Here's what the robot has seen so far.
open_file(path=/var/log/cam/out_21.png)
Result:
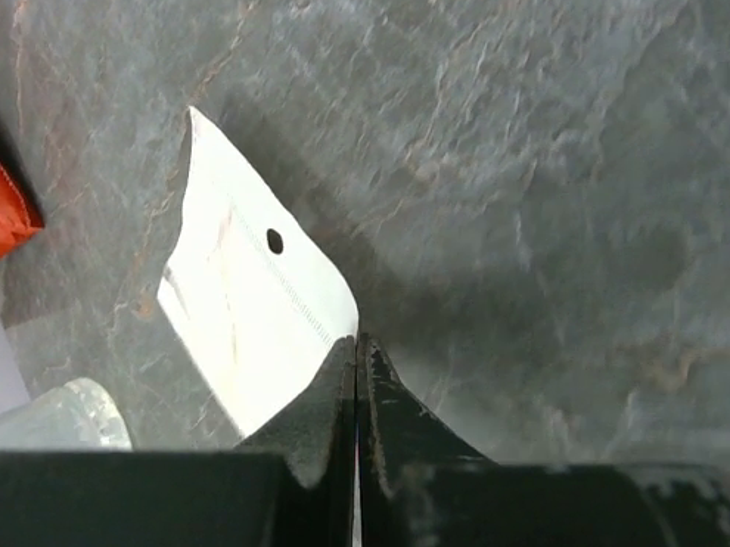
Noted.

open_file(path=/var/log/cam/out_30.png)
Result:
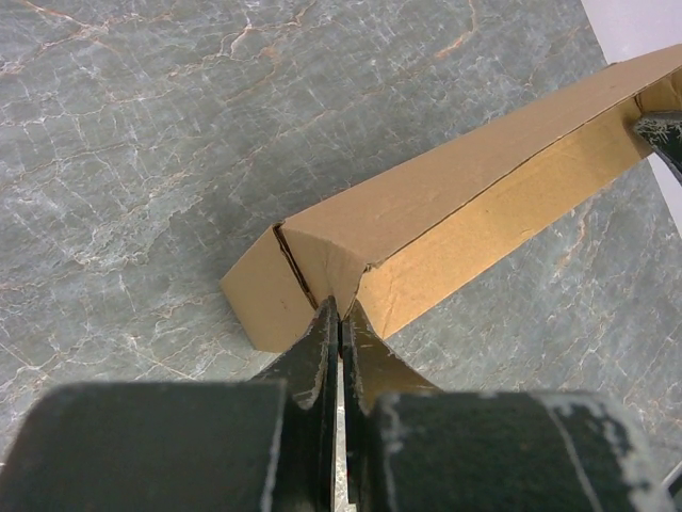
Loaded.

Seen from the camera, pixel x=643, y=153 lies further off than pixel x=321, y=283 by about 9.6 centimetres.
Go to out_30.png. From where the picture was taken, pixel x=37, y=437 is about 3.2 centimetres away.
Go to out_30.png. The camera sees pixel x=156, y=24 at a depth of 33.7 centimetres.
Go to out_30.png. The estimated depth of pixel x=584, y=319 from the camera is 46.8 centimetres.
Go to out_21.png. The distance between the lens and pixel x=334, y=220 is 15.9 centimetres.
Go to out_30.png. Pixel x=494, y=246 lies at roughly 20.5 centimetres from the camera.
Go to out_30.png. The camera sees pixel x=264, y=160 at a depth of 35.3 centimetres.
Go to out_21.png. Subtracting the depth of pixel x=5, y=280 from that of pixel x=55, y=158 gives -11.8 centimetres.
